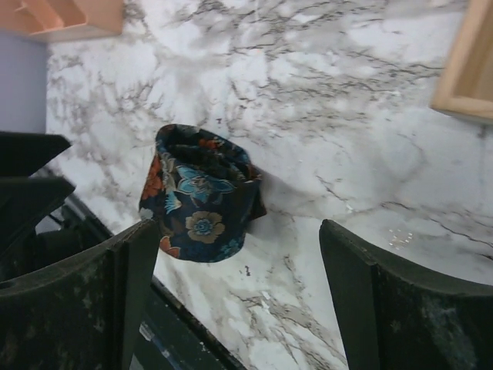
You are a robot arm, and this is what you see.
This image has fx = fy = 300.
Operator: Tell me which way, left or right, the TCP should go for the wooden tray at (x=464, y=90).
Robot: Right
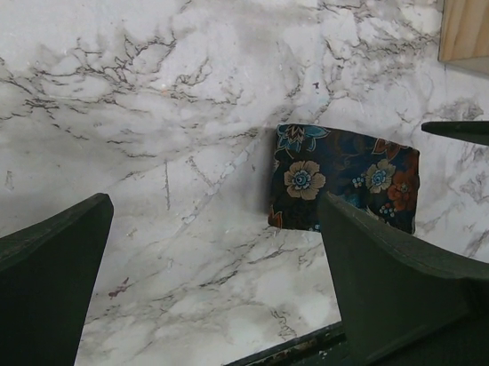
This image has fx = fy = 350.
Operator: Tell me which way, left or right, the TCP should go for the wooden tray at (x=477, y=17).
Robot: Right
